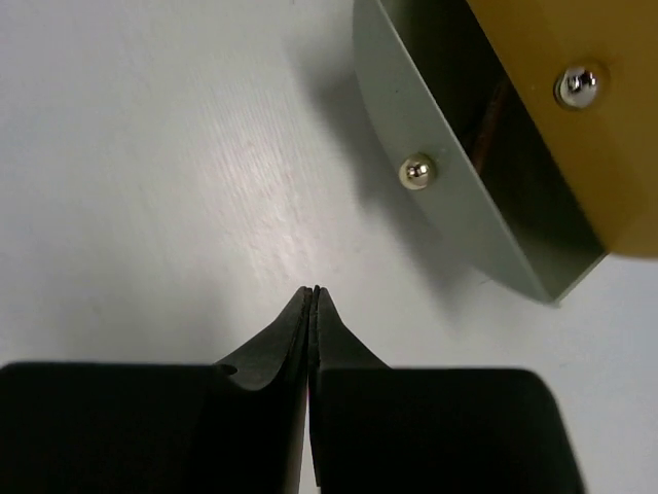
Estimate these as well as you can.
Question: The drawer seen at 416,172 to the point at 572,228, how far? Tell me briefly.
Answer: Around 11.1 cm.

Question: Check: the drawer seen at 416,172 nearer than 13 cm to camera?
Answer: no

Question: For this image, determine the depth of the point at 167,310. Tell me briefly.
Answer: About 25.9 cm.

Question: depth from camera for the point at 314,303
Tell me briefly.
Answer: Roughly 13.0 cm.

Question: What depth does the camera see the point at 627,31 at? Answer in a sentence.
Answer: It's roughly 16.7 cm from the lens.

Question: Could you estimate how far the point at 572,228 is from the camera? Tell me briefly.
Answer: Around 26.0 cm.

